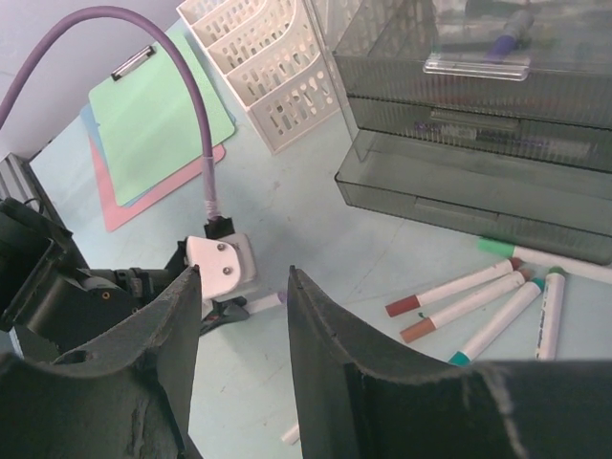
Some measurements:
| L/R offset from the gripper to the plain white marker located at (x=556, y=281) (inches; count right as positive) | 10.3 |
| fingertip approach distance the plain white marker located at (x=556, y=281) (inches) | 3.9 |
